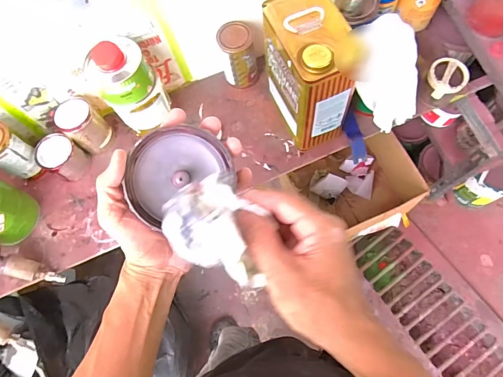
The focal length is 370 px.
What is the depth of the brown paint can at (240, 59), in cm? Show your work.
Opposite edges: (231, 21), (246, 87)
Real span ~ 14.0 cm
Span in pixels = sqrt((246 - 231)**2 + (87 - 21)**2) = 68 px
Depth = focal length * real span / span in pixels = 370 * 14.0 / 68 = 76.2 cm
